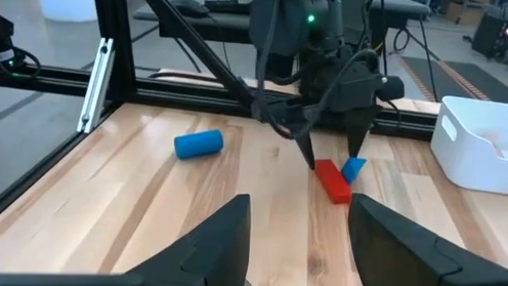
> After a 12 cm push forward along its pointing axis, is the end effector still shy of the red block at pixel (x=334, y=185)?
yes
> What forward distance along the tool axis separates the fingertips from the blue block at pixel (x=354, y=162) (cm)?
30.6 cm
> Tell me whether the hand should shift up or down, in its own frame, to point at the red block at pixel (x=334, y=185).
down
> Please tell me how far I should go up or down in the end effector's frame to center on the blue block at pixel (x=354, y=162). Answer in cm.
10.9 cm down
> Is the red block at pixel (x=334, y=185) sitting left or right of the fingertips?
right
